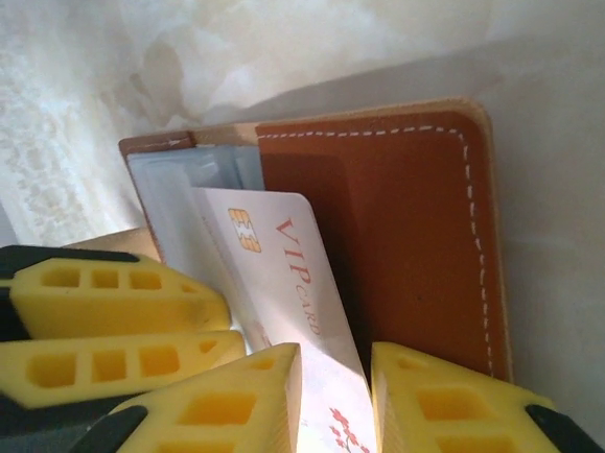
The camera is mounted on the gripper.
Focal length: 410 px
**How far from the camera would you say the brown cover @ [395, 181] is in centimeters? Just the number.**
7.2

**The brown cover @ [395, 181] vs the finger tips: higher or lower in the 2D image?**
higher

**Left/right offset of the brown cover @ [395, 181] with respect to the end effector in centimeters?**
1.0 right

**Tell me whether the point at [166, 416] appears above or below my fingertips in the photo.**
below

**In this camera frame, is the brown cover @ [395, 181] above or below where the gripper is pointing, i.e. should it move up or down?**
up

